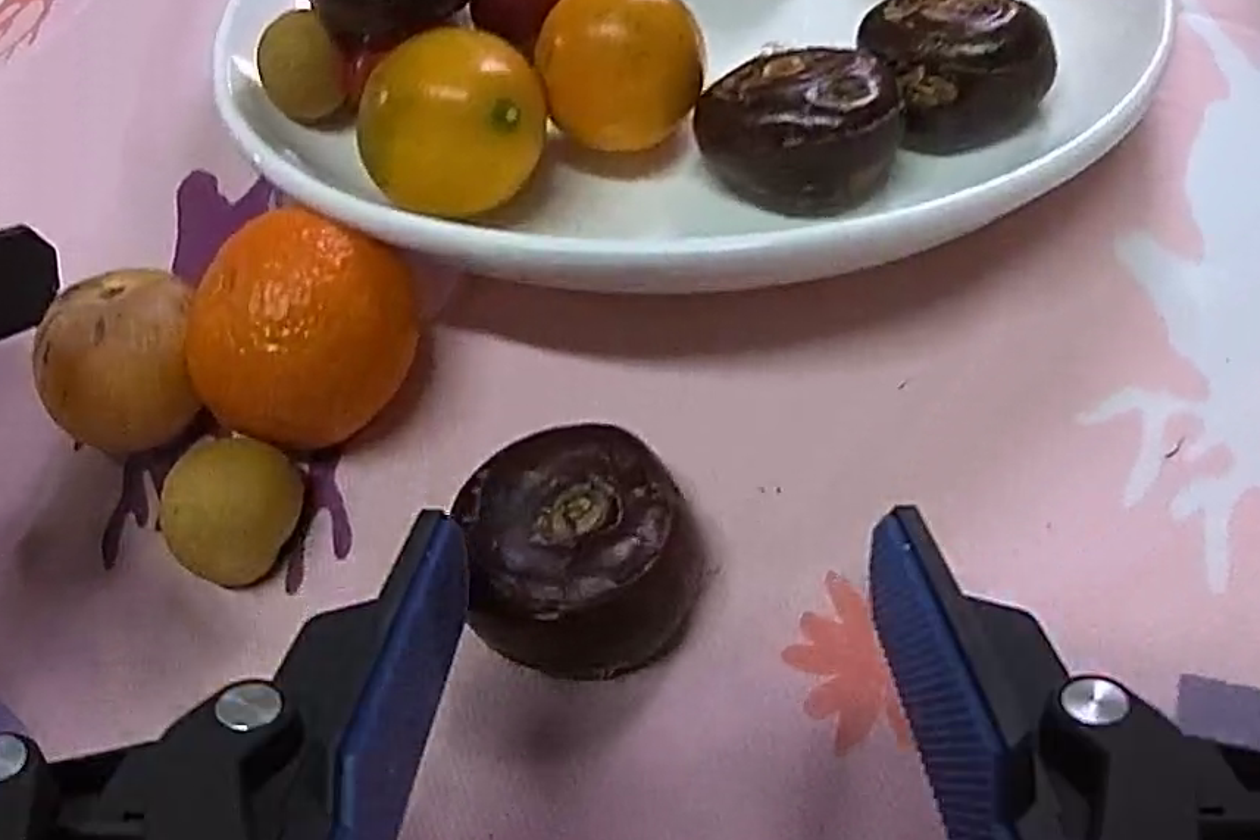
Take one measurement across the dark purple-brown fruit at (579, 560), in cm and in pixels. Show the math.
Real span ≈ 4.1 cm
Opposite edges: (560, 427), (597, 678)
Span in the image = √((597 - 560)² + (678 - 427)²) = 254 px
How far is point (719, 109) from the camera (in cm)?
18.0
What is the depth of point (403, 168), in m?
0.168
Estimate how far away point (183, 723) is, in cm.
7.1
